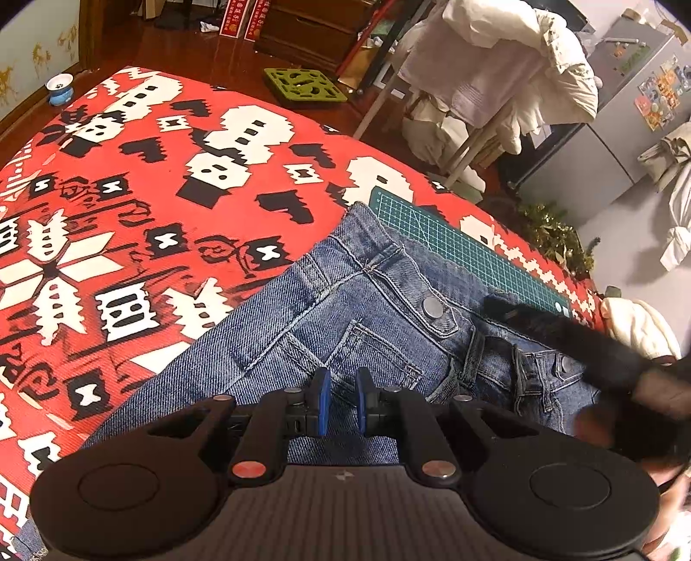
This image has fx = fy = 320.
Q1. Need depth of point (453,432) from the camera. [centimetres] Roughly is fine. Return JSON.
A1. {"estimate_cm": 8}

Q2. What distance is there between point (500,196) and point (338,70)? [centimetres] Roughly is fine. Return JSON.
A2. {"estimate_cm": 101}

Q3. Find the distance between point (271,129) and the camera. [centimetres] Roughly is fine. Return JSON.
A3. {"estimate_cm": 26}

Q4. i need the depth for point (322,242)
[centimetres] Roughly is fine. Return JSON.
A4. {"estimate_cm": 21}

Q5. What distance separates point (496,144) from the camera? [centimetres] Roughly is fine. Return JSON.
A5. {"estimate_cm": 137}

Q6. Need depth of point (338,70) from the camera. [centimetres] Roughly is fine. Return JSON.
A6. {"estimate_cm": 126}

